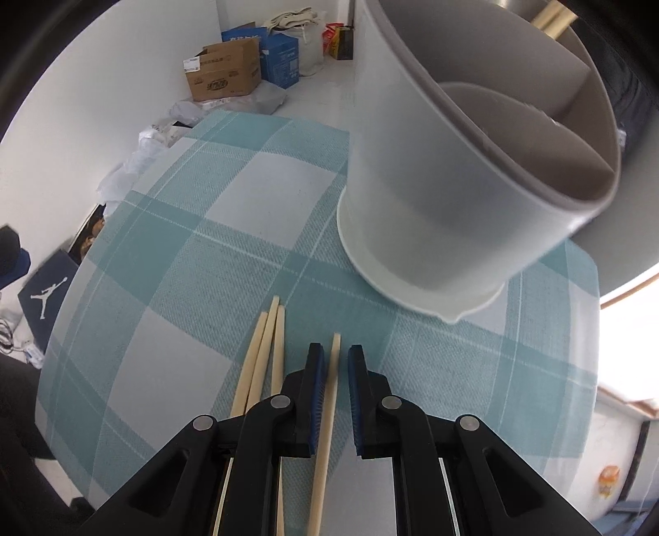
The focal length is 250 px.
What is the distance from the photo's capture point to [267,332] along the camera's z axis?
0.413 ft

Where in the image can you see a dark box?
[43, 299]

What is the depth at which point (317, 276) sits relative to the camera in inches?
5.58

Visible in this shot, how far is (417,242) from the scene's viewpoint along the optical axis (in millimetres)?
84

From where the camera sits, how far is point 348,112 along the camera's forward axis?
89.0 centimetres

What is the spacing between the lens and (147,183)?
0.162 meters

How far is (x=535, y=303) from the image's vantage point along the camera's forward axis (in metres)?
0.143

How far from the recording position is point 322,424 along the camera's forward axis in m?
0.109

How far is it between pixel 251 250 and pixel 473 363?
14.7 centimetres

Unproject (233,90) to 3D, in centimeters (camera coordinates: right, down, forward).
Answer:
(-39.5, -74.3, 69.6)

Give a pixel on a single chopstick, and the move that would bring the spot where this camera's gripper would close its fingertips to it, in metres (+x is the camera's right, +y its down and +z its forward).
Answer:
(330,408), offset (-0.005, 0.023, -0.017)

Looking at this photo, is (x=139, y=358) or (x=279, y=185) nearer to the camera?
(x=139, y=358)

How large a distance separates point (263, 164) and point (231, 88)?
897 mm

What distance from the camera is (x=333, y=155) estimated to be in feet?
0.596

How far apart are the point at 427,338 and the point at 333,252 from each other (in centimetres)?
7.3

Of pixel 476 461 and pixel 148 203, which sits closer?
pixel 476 461

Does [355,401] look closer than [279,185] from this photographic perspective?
Yes

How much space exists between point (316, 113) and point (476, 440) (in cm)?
111.9

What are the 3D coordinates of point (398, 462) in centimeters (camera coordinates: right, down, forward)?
(1.7, 4.9, 5.7)
